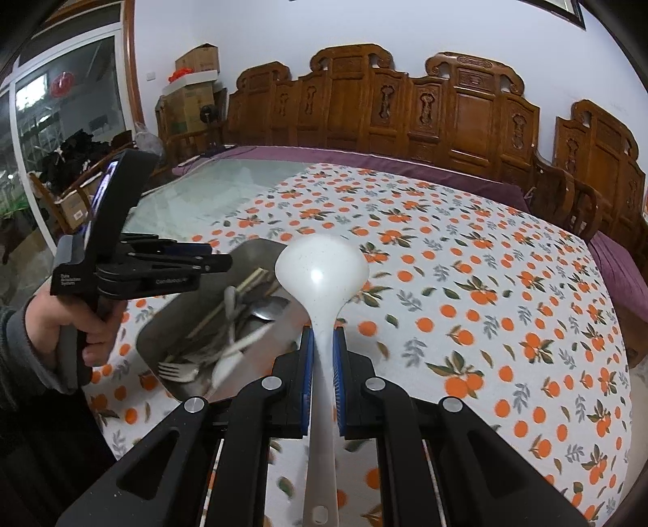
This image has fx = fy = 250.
### What depth would a depth sensor at the camera report for the white ladle @ (322,284) in centimeters? No need to be exact.
13

### The metal tray @ (162,337) — depth in centimeters? No need to be exact.
23

### Report the point-to-point distance between the spot at pixel (376,139) and the metal tray @ (162,337). (in centimeters) No need to be exact.
132

